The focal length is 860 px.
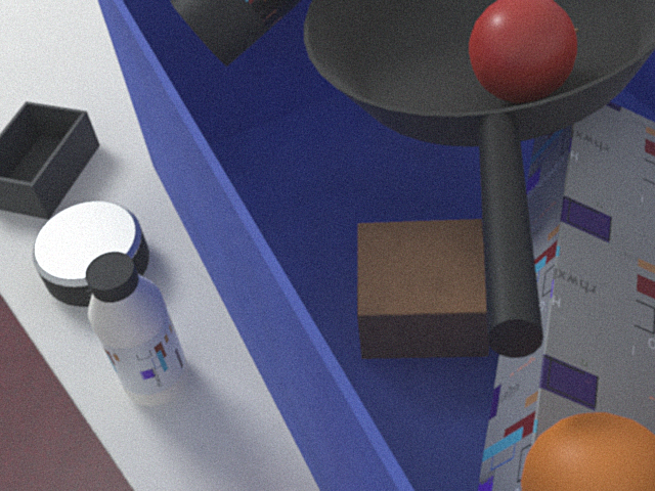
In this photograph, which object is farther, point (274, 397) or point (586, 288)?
point (274, 397)

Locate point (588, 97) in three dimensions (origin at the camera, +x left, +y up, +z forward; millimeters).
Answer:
(-146, 83, 487)

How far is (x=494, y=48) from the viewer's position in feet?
1.633

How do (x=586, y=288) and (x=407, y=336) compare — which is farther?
(x=407, y=336)

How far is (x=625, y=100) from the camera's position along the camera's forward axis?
74.8 centimetres

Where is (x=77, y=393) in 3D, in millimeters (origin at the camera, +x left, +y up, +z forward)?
(177, -105, 606)

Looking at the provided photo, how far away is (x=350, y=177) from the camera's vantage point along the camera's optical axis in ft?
2.353

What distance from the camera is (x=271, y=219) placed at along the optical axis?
694 mm

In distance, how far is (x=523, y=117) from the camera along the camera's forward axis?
1.587ft

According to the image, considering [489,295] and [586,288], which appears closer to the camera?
[489,295]

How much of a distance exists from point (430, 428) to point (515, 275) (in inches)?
8.88

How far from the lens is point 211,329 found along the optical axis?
63.2 centimetres

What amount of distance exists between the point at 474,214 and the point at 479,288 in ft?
0.410

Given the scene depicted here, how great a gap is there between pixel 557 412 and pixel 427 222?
220 millimetres

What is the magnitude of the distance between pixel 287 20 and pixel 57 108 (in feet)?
0.714

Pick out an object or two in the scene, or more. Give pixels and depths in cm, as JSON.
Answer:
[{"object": "bottle", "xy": [135, 330], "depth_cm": 53.1}, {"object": "can", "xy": [83, 242], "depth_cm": 65.2}, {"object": "box", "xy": [422, 289], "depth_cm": 57.0}, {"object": "tray", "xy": [29, 157], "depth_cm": 76.9}]

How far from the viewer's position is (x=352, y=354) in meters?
0.605

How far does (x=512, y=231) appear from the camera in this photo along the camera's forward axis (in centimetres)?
38.9
